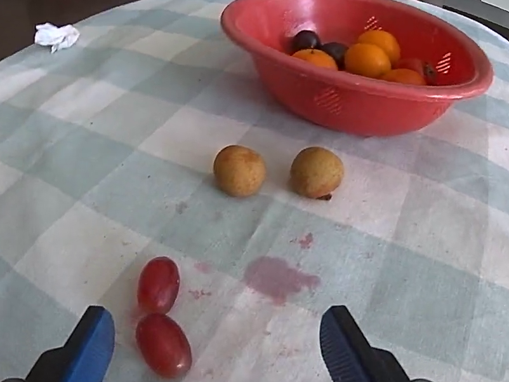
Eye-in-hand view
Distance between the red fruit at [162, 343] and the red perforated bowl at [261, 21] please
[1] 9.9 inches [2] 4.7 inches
[1] 9.9 inches
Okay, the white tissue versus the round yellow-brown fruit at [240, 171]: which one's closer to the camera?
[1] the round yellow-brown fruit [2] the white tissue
[1] the round yellow-brown fruit
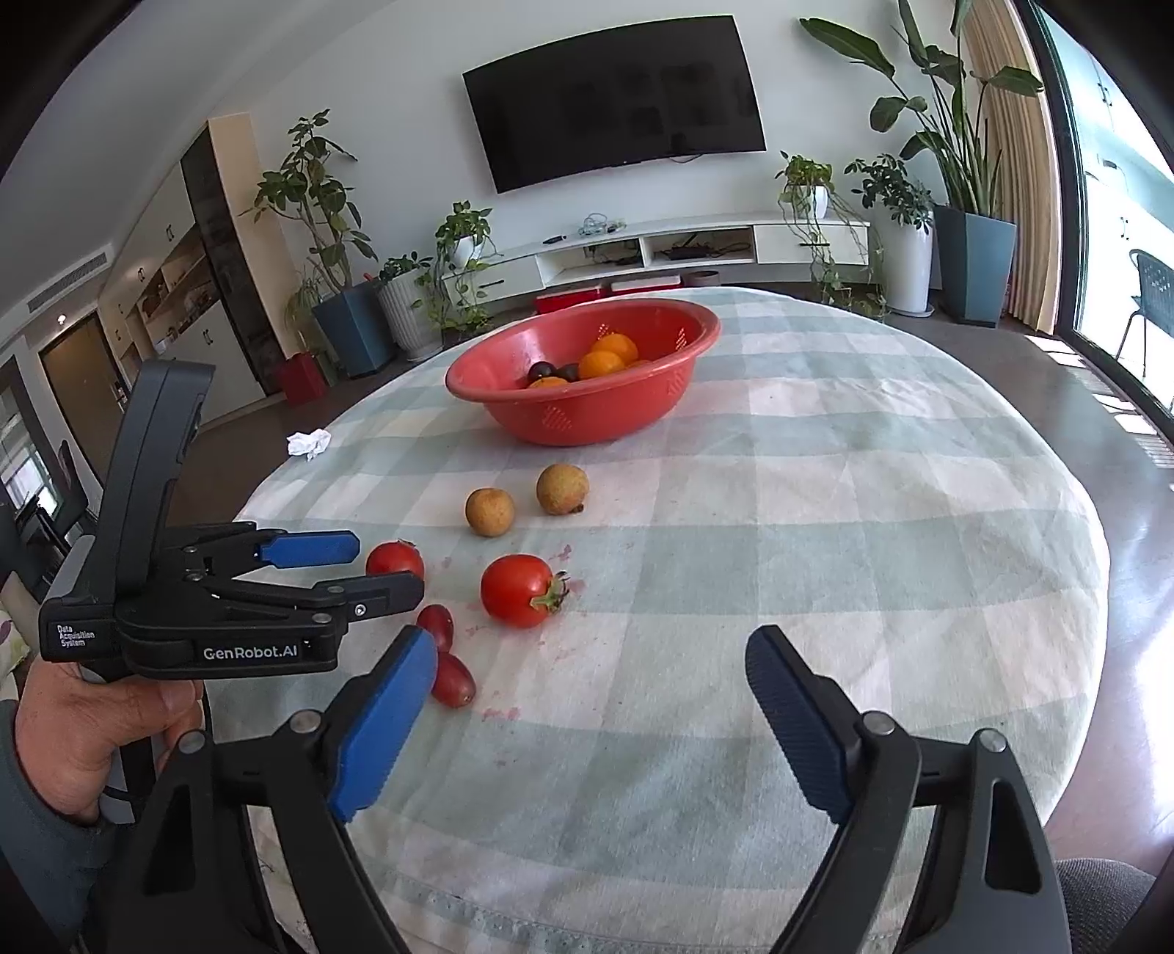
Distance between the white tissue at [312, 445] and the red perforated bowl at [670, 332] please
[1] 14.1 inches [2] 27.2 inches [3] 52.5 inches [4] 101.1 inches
[1] 14.1 inches
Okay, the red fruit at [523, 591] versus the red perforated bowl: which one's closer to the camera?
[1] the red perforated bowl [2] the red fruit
[2] the red fruit
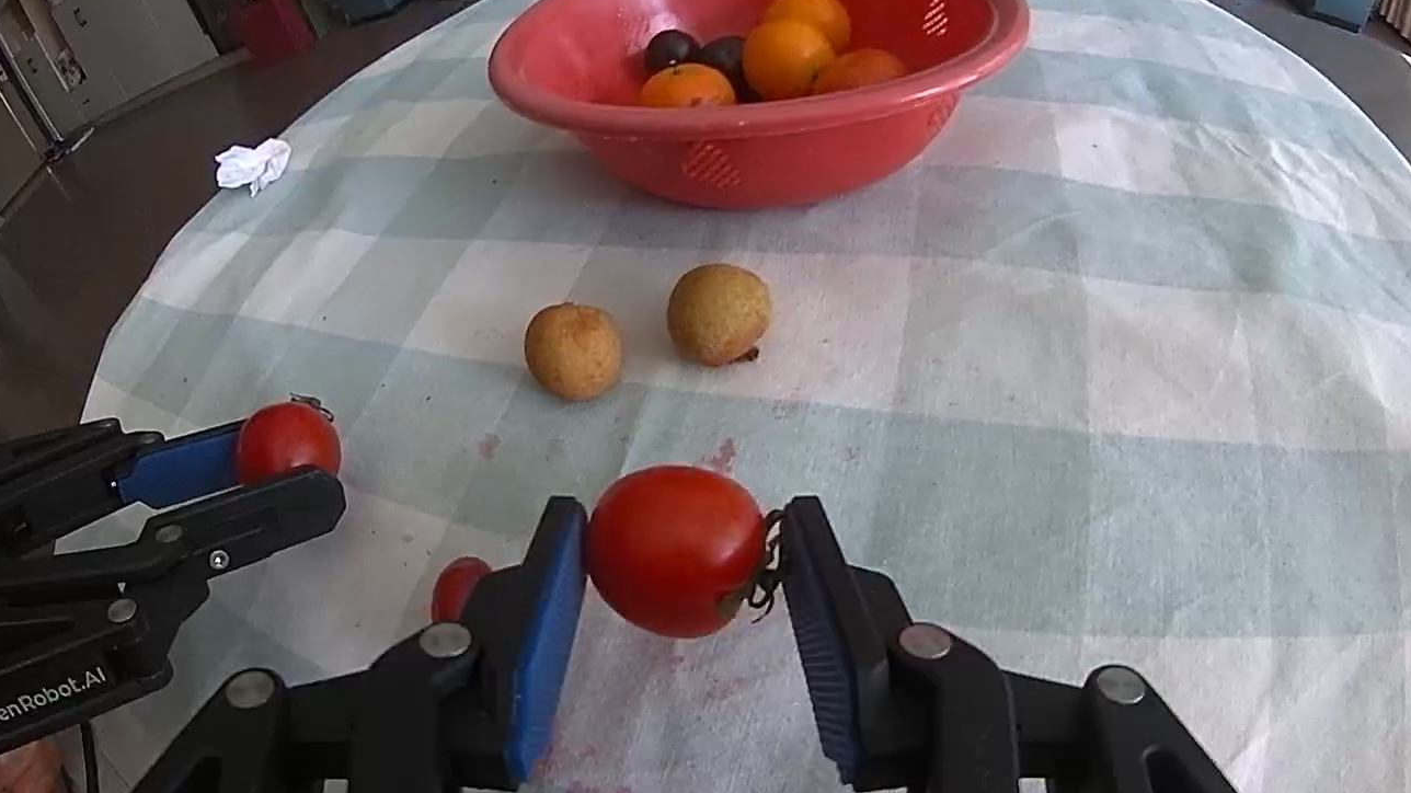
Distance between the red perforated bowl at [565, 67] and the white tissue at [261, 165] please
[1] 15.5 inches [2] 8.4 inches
[2] 8.4 inches
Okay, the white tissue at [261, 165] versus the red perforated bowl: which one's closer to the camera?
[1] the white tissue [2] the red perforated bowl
[2] the red perforated bowl
